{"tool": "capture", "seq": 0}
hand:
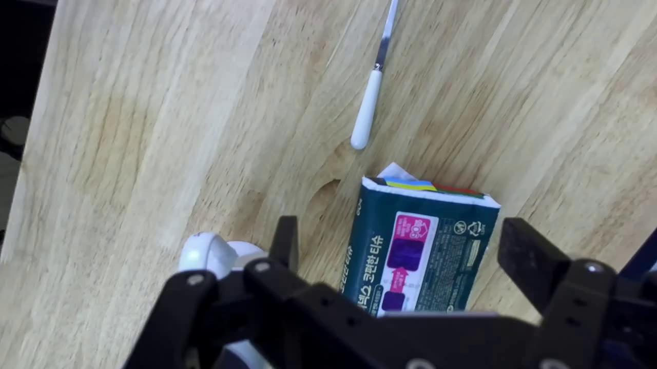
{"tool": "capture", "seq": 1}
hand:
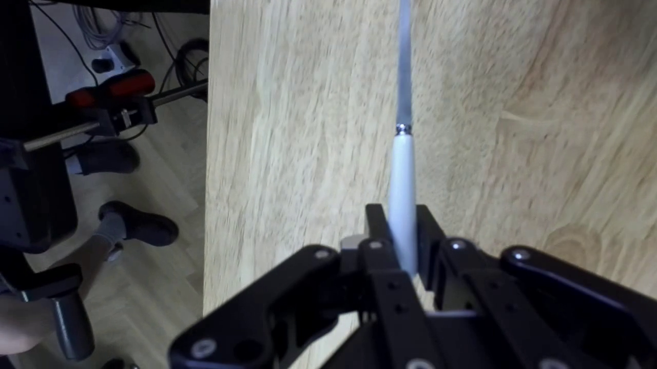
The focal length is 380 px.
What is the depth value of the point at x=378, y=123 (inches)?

roughly 9.4 inches

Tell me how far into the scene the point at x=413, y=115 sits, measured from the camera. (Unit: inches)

roughly 9.0 inches

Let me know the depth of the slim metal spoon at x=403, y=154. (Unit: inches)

roughly 6.5 inches

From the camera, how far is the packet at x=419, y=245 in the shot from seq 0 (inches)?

roughly 11.9 inches

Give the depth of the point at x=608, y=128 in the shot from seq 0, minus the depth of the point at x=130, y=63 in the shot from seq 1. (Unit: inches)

-30.7 inches

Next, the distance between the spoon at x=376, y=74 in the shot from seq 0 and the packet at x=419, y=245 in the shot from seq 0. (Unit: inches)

roughly 5.4 inches

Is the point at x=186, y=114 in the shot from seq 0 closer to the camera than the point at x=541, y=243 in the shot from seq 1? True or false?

false

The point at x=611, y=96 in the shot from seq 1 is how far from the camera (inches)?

roughly 7.7 inches

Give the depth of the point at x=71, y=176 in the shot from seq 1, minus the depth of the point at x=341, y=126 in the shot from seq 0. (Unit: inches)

41.7 inches

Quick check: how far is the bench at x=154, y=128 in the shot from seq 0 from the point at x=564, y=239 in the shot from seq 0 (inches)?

roughly 14.4 inches

